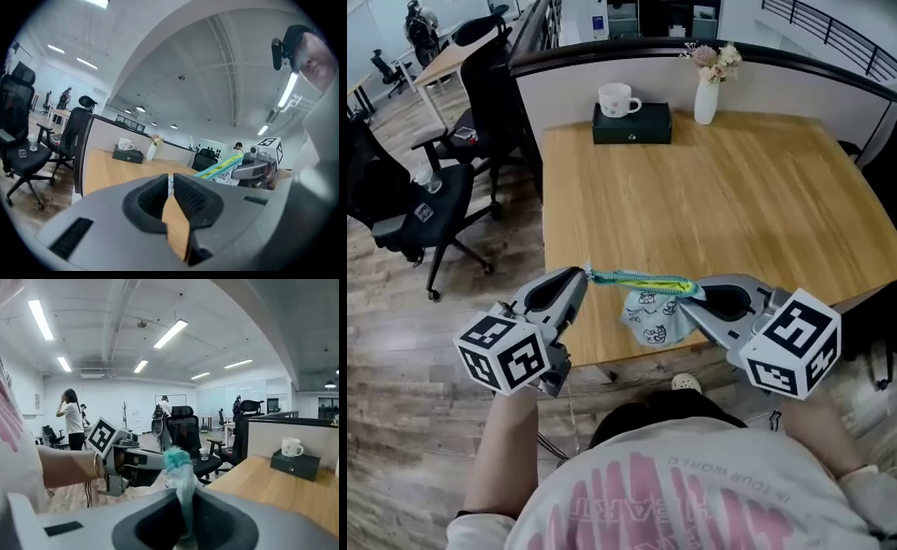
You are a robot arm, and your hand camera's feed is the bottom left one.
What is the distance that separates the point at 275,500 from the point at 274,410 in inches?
205.28

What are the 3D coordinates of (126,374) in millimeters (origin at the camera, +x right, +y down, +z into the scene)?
(-1991, -1834, 5409)

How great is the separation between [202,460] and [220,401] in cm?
459.6

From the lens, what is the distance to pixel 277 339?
123.6 centimetres

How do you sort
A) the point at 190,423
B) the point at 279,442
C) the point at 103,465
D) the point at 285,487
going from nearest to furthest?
the point at 103,465 → the point at 285,487 → the point at 279,442 → the point at 190,423

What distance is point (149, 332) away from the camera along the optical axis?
340.6 cm

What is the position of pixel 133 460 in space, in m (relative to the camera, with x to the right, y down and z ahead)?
(-0.074, 0.089, 0.222)

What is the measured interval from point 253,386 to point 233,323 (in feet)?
9.127

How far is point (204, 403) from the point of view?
592.9 centimetres

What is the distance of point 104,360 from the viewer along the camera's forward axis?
4389 mm

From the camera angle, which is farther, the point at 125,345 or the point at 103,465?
the point at 125,345

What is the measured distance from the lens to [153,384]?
19.514ft

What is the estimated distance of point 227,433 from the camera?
227.4cm

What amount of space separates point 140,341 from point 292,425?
454.5cm

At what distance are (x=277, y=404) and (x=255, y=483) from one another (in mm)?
5152

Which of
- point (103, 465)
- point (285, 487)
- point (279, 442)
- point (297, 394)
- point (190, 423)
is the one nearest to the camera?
point (103, 465)

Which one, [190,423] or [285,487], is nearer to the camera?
[285,487]

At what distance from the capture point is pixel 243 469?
19.81 inches

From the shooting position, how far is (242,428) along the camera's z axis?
1.073 m

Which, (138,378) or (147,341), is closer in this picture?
(147,341)

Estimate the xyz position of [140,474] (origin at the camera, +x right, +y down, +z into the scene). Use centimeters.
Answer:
(-6.8, 13.1, 24.3)

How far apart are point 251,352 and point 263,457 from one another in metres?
5.193

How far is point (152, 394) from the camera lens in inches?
231.59
